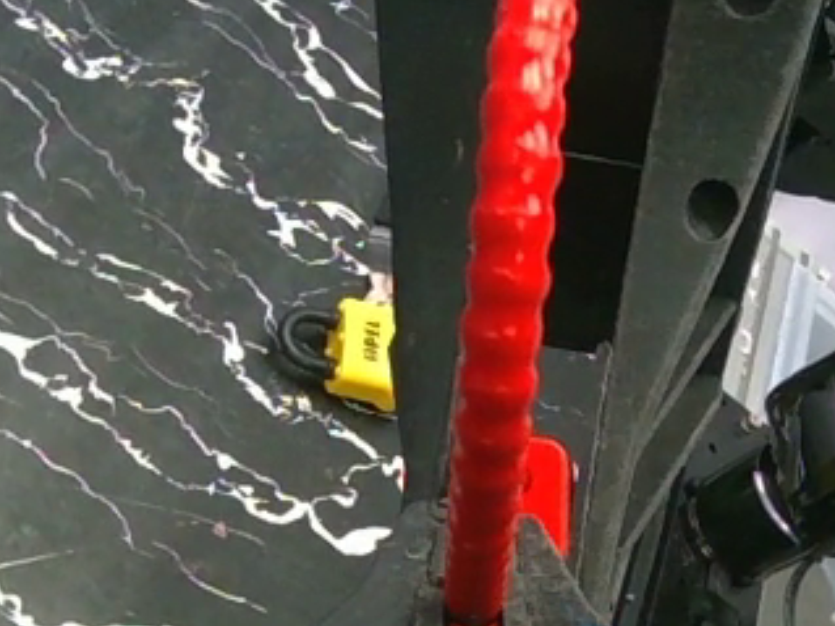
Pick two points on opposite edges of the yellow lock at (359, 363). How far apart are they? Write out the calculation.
True size ≈ 4.9 cm
Opposite edges: (359, 299), (359, 402)
Size in pixels = 402 - 299 = 103 px
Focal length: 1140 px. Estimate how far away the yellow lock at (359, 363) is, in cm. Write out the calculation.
Distance from the camera = focal length · true size / size in pixels = 1140 · 4.9 / 103 = 54.2 cm
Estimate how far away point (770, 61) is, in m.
0.17
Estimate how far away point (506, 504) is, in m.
0.11
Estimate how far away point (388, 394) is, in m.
0.53
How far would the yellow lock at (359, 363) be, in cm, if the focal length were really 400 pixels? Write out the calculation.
Distance from the camera = focal length · true size / size in pixels = 400 · 4.9 / 103 = 19.0 cm
